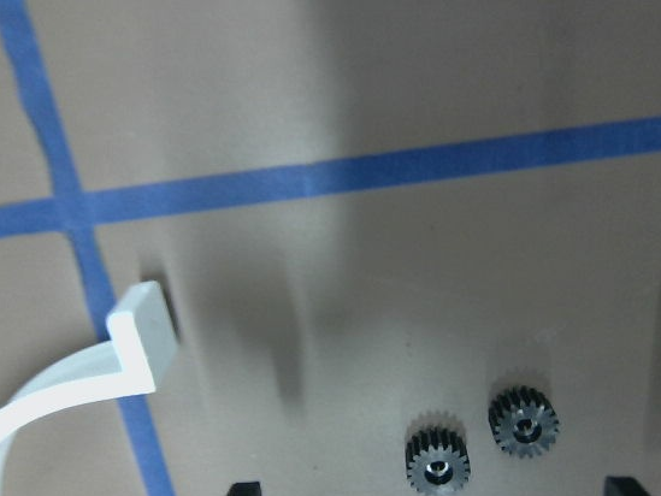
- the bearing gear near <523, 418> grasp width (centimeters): 2
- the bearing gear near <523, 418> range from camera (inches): 7
